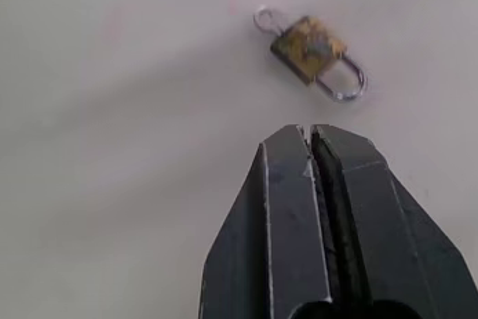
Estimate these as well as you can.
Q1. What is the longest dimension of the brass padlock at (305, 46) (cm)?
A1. 5.6cm

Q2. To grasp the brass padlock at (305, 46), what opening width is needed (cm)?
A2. 2.3cm

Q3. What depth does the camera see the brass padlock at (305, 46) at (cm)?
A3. 22.0cm

